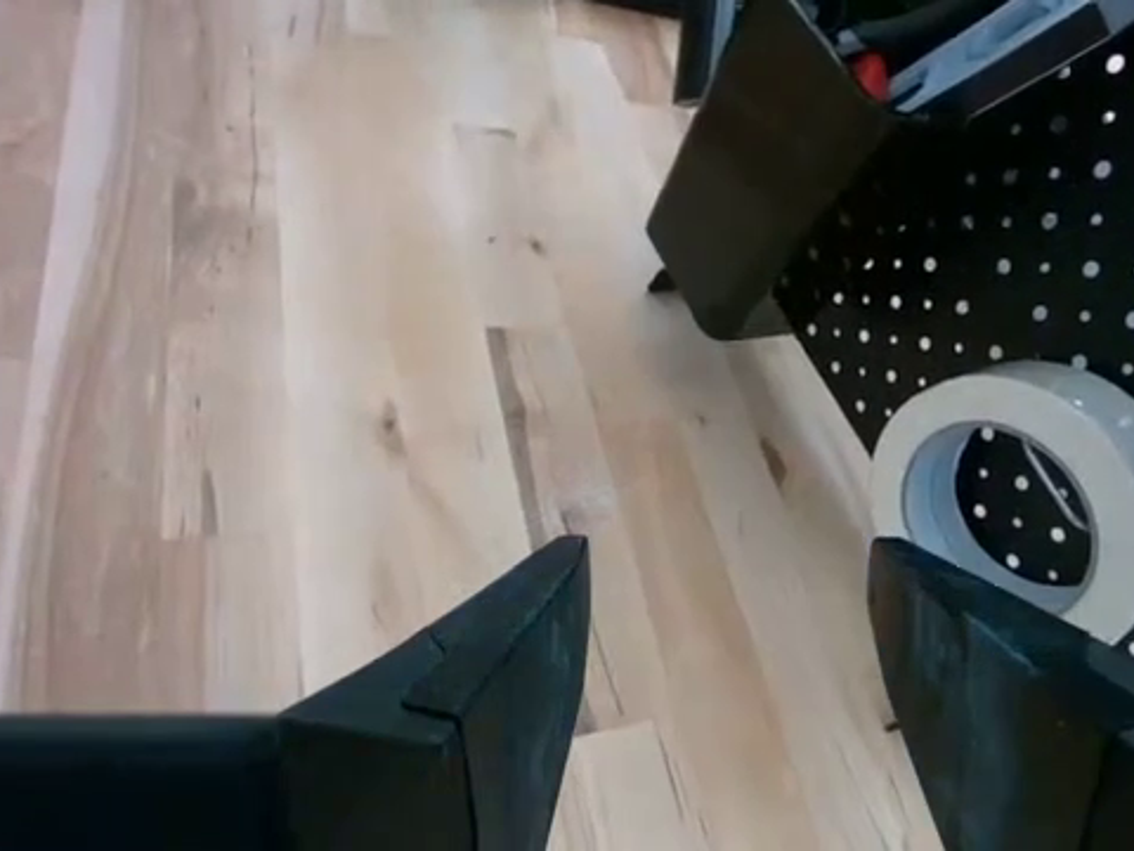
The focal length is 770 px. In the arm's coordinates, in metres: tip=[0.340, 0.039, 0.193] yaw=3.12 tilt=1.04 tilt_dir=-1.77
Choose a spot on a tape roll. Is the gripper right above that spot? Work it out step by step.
Tape roll: at (1038, 499)
Where the gripper would land: (521, 823)
Error right in the image: about 0.185 m
Error up in the image: about 0.114 m
Image right, in the arm's axes = (cos(yaw), sin(yaw)) = (cos(3.12), sin(3.12)) = (-1.000, 0.022)
Image up, in the arm's axes = (-sin(yaw), cos(yaw)) = (-0.022, -1.000)
Move = error right * image right + error up * image up = 0.185 * (-1.000, 0.022) + 0.114 * (-0.022, -1.000) = (-0.188, -0.110) m
New position = tip + move = (0.340, 0.039) + (-0.188, -0.110) = (0.152, -0.071) m
Length of the move = sqrt((-0.188)^2 + (-0.110)^2) = 0.218 m
Lined up (within 0.02 m)? 0.218 >= 0.02, so no
